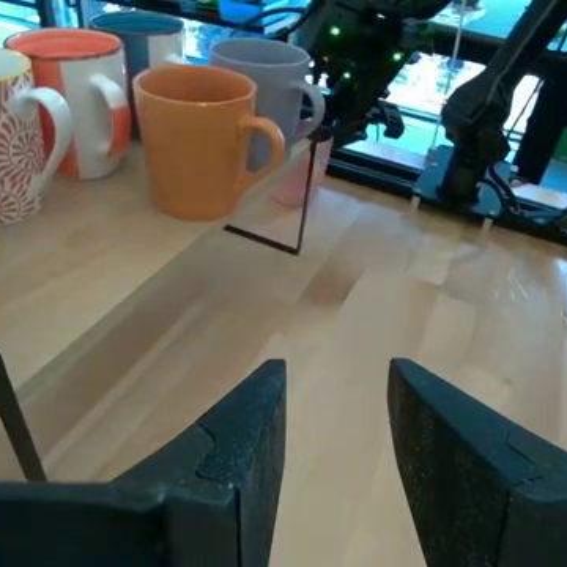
lateral correction for the black-framed wooden rack located at (95, 300) ... left
forward gap from the gripper tips along the gripper's pointing direction to the black-framed wooden rack located at (95, 300) ... 8.0 inches
